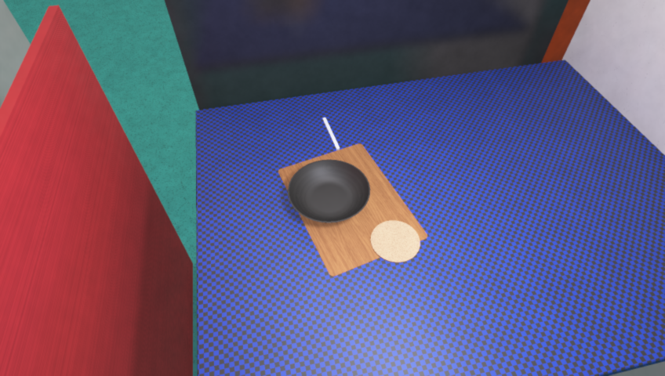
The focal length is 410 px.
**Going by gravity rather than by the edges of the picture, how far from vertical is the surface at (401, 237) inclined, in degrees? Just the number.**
90

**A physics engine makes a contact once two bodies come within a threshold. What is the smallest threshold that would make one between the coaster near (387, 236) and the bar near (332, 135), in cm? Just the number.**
24.9

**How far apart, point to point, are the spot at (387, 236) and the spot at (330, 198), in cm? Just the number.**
16.0

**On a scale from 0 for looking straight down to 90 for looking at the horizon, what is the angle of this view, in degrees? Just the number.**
40

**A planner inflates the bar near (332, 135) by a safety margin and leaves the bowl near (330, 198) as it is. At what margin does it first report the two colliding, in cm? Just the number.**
7.7

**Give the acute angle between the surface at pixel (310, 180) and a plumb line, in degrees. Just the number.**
57

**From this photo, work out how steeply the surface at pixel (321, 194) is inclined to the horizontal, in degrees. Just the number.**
0

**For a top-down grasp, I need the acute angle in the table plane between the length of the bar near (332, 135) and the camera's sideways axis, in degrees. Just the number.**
73

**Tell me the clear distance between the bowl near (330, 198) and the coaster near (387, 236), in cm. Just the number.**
4.9

